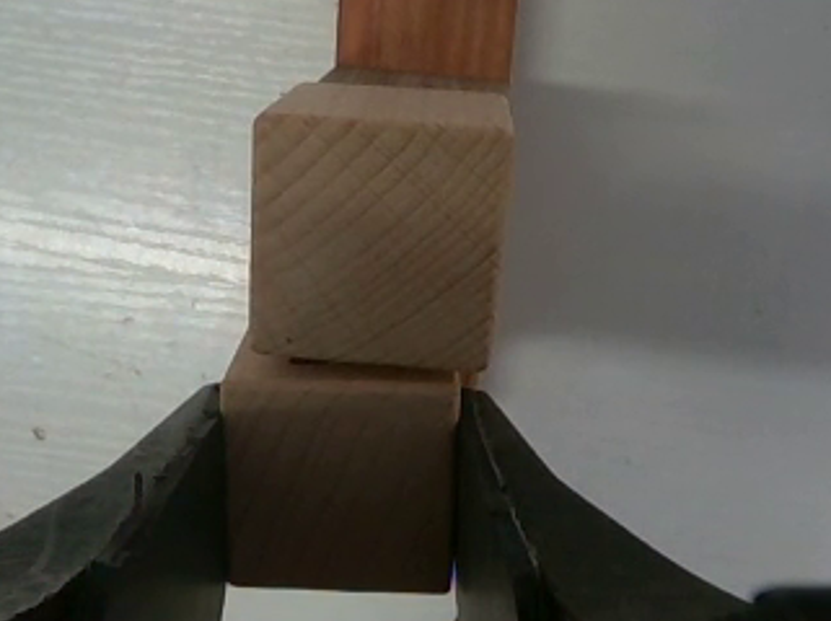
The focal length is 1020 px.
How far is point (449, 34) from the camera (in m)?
0.170
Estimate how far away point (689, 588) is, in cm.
7.9
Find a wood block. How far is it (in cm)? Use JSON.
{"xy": [337, 526], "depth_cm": 13.1}
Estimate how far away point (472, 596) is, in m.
0.113
